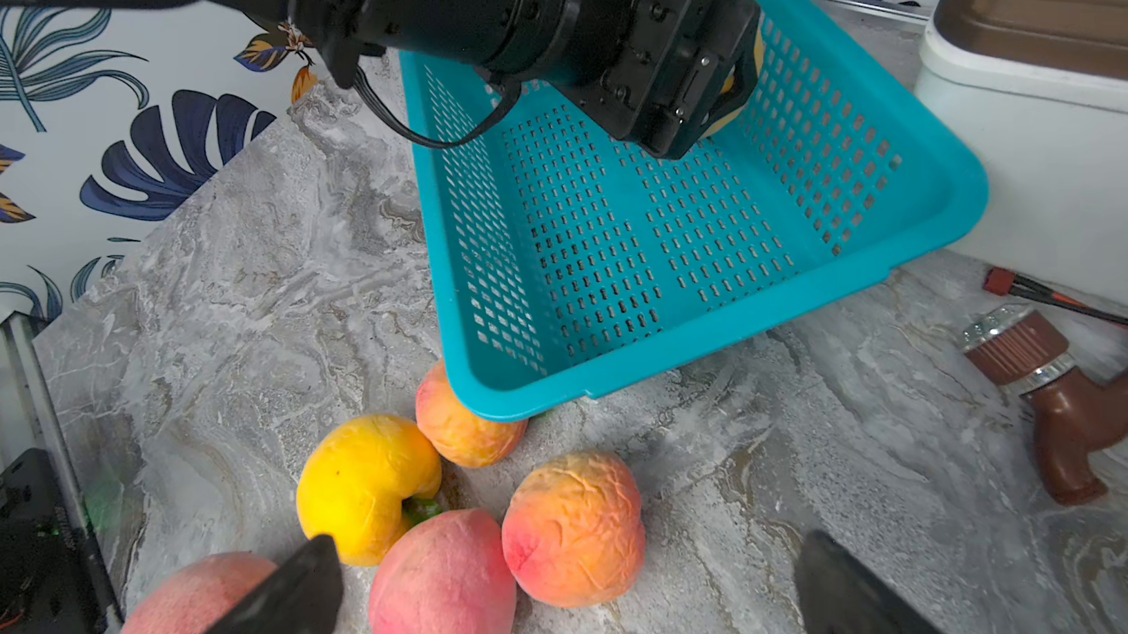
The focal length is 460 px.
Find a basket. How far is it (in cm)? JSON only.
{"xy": [647, 234], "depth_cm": 35.5}
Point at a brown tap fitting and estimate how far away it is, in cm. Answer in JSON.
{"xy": [1092, 393], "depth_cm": 22.5}
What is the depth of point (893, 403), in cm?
26.6
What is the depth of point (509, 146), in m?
0.438
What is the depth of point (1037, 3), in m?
0.181
